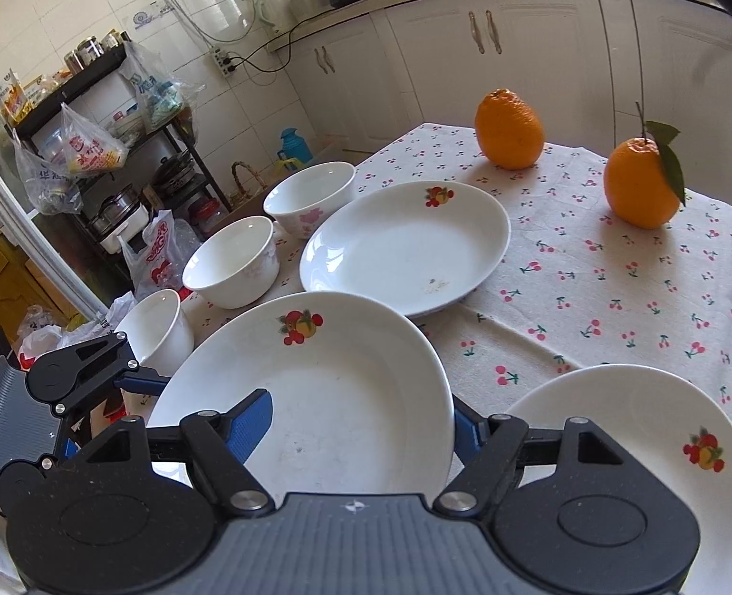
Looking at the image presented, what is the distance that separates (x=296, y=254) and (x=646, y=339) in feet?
1.13

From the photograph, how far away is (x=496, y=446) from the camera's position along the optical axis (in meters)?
0.07

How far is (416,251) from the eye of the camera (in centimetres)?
32.2

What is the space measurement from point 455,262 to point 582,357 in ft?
0.44

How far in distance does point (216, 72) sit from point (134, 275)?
3.537 feet

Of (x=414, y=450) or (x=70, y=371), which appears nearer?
(x=414, y=450)

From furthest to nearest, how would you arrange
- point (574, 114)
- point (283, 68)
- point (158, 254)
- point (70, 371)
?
point (283, 68) > point (158, 254) > point (574, 114) > point (70, 371)

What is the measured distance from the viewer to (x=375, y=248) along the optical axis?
13.55 inches

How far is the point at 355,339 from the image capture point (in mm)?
173

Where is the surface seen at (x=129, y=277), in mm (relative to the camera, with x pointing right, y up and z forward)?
(-980, 98, 1239)

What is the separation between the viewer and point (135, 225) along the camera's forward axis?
115.7 cm

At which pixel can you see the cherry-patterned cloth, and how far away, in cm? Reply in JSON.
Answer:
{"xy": [604, 285], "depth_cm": 23.0}

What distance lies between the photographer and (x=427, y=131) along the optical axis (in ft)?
1.67

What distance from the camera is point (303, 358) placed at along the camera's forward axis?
18.6 cm

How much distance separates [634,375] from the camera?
0.15 m

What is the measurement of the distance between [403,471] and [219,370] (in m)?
0.12

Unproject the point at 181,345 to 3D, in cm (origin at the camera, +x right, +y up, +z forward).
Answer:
(-17.4, -4.4, 30.2)

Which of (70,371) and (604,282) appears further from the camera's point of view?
(604,282)
